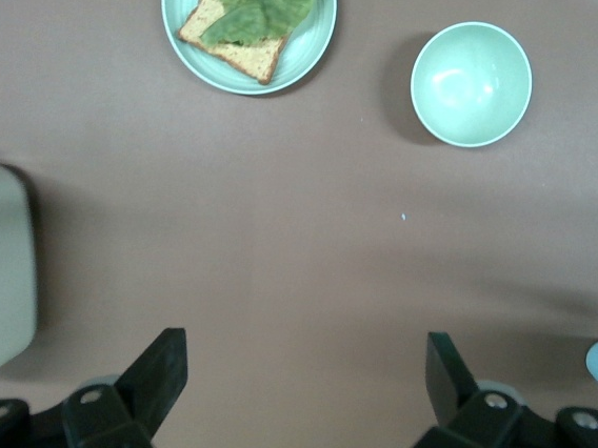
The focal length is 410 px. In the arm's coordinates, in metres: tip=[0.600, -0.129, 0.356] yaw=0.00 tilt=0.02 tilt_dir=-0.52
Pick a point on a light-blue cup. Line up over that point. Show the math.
Light-blue cup: at (471, 75)
Spot straight below the gripper: (320, 221)
Gap right in the image ≈ 0.184 m
Gap up in the image ≈ 0.177 m
Image right, in the arm's axes = (cos(yaw), sin(yaw)) = (cos(0.00), sin(0.00)) = (1.000, 0.000)
Image up, in the arm's axes = (-sin(yaw), cos(yaw)) = (0.000, 1.000)
Move = gap right * image right + gap up * image up = 0.184 * (1.000, 0.000) + 0.177 * (0.000, 1.000) = (0.184, 0.177) m
Target = tip + move = (0.600, -0.129) + (0.184, 0.177) = (0.784, 0.048) m
Distance to move = sqrt(0.184^2 + 0.177^2) = 0.255 m
Lined up before moving (within 0.02 m)? 0.255 >= 0.02, so no
